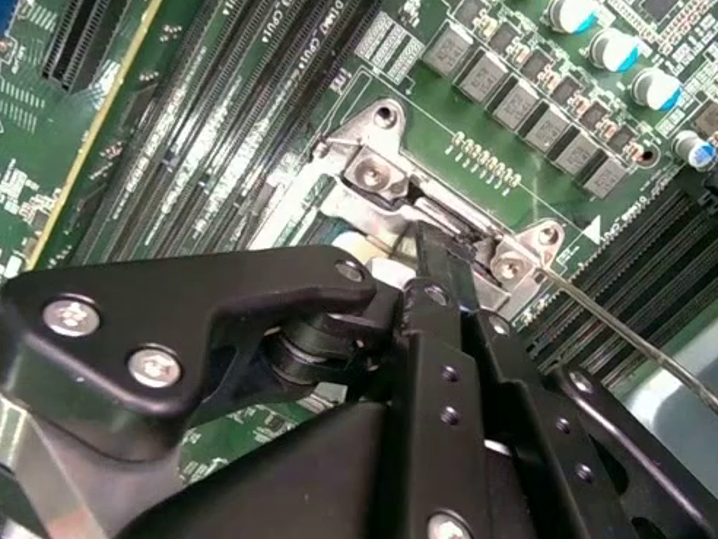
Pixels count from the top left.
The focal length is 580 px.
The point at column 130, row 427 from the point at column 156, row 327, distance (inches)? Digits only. 0.6
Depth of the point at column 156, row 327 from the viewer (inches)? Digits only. 3.0
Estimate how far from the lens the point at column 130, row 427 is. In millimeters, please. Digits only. 65
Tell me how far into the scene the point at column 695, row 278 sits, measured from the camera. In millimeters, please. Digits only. 161
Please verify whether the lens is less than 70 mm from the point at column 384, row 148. no
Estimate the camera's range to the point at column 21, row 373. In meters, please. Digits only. 0.066
